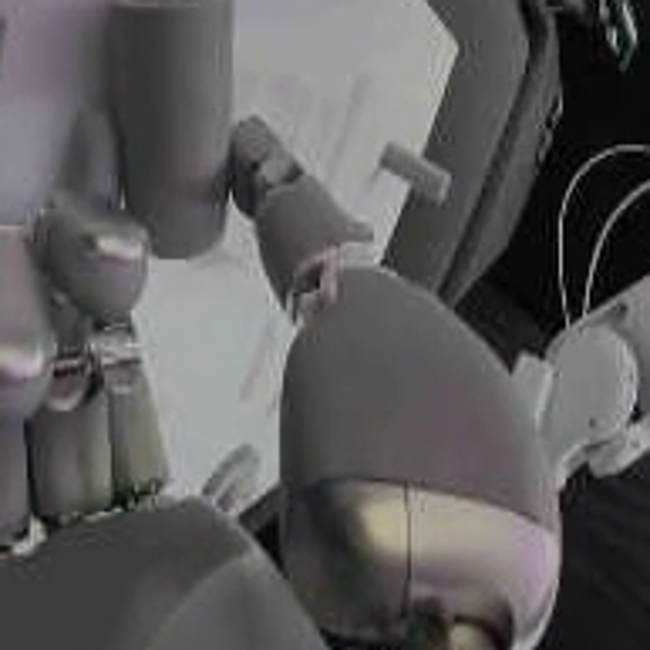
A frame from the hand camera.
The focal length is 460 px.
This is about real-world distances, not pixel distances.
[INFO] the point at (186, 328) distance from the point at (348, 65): 126 millimeters
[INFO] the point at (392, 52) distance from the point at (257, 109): 115 millimeters
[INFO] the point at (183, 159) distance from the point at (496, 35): 444 millimeters
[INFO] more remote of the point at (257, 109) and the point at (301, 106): the point at (301, 106)
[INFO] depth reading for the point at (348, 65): 206 millimeters
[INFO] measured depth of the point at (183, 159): 111 millimeters
